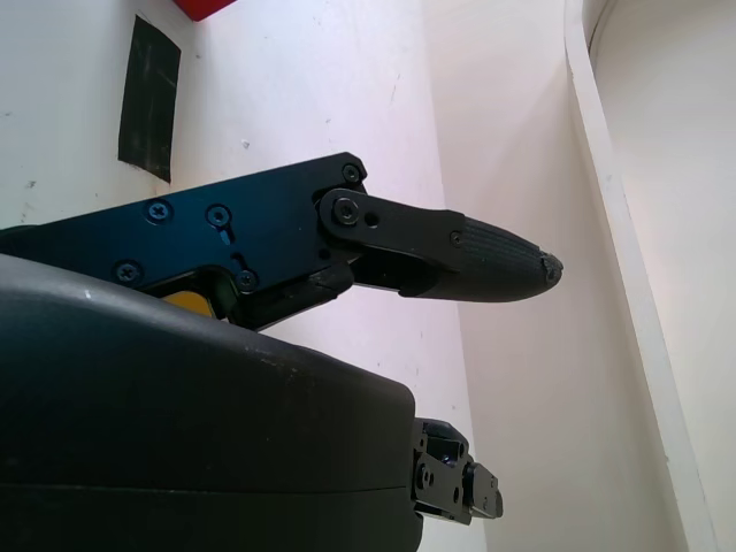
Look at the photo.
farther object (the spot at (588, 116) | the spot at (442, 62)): spot at (442, 62)
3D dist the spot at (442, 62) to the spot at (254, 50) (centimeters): 58.0
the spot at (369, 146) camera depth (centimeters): 49.7
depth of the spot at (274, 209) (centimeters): 8.6
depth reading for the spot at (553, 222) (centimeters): 69.7
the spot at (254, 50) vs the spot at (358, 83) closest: spot at (254, 50)
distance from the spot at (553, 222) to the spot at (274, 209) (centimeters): 68.1
